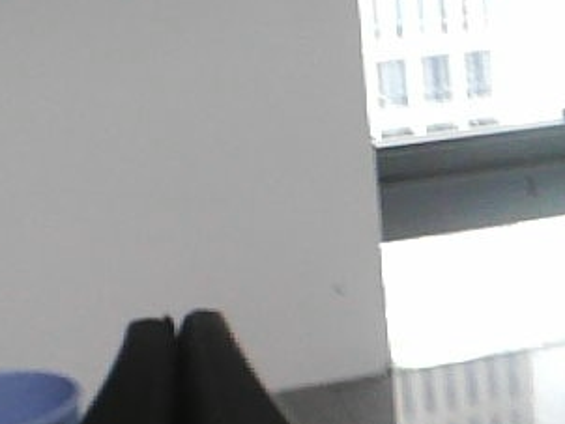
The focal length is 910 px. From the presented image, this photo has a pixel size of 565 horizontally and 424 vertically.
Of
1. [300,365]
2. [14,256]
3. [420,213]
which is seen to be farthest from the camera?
[420,213]

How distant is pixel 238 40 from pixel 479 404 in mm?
277

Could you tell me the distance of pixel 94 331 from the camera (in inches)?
23.62

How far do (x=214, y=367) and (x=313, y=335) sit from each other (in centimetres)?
55.1

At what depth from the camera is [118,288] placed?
601 mm

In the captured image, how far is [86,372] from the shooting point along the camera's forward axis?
0.60 meters

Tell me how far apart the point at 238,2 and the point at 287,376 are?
10.10 inches

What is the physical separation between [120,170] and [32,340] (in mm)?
124

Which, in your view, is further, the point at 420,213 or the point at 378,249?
the point at 420,213

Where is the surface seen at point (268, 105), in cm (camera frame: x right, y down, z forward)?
(-0.9, -7.2, 61.4)

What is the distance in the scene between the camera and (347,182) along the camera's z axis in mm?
637

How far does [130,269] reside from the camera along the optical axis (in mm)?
601

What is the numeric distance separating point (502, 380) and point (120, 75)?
324 millimetres

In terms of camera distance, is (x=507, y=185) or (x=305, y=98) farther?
(x=507, y=185)

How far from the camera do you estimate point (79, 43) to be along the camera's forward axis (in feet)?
1.89

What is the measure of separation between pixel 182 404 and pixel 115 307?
520 millimetres

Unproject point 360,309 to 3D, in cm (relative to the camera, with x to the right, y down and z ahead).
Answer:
(5.3, 6.7, 65.2)

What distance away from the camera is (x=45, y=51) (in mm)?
570

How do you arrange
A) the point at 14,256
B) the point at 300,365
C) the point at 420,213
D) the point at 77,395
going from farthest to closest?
the point at 420,213, the point at 300,365, the point at 14,256, the point at 77,395

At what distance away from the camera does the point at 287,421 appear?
0.09 meters

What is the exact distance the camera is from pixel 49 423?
0.35 m

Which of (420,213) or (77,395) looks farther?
(420,213)

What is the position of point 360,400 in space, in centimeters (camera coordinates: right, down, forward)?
(4.9, 12.1, 61.6)
